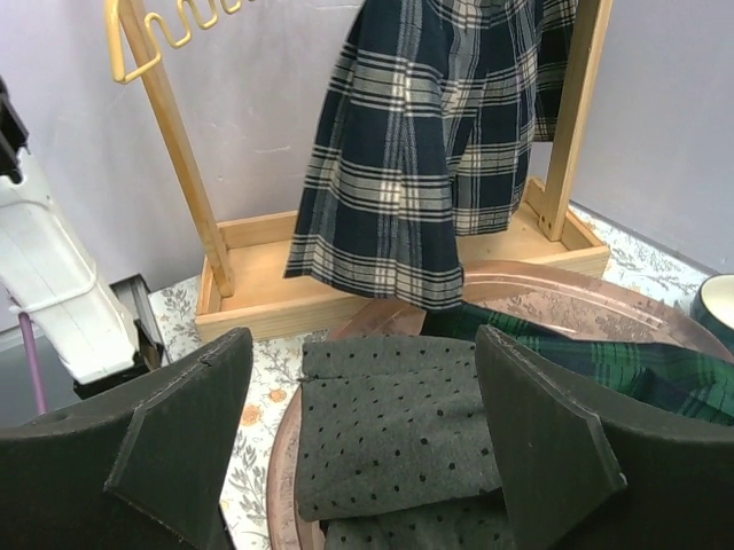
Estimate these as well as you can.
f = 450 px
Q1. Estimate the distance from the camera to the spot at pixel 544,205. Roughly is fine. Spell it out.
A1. Seventy-two centimetres

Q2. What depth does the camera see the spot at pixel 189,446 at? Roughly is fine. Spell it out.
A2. Ten centimetres

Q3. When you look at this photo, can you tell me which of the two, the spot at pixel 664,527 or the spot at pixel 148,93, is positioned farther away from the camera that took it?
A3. The spot at pixel 148,93

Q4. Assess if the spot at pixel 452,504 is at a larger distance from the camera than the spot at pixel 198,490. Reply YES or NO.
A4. YES

